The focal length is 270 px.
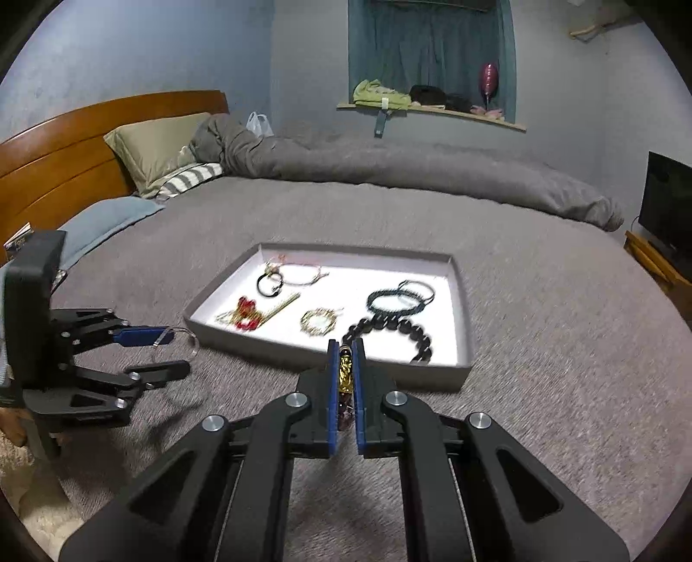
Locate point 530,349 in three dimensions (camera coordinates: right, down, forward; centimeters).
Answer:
(19.8, 6.9, 22.5)

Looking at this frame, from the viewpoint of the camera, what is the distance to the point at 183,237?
514 millimetres

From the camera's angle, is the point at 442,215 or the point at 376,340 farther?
the point at 442,215

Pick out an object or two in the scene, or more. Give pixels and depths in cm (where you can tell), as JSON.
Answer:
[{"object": "wooden headboard", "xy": [56, 142]}, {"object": "tray", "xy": [242, 333]}, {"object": "rolled duvet", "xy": [411, 173], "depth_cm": 73.7}, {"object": "bangle", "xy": [190, 341]}]

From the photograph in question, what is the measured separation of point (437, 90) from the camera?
166.9 cm

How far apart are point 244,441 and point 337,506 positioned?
0.379 feet

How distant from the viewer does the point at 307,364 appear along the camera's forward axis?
221 millimetres

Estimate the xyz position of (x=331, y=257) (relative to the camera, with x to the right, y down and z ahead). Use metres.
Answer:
(-0.017, -0.038, 0.376)

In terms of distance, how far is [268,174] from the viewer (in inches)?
35.51

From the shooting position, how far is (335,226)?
0.517m

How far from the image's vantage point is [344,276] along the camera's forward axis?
1.187 feet

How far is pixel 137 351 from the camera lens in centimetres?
23.7

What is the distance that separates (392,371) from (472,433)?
141 mm

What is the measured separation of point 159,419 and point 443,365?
24.6cm

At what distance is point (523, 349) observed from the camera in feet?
0.744

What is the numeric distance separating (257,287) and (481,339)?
0.283 meters

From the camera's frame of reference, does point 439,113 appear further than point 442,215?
Yes

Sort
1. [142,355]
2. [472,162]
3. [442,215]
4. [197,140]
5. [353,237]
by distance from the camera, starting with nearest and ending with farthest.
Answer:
[142,355] < [353,237] < [442,215] < [472,162] < [197,140]
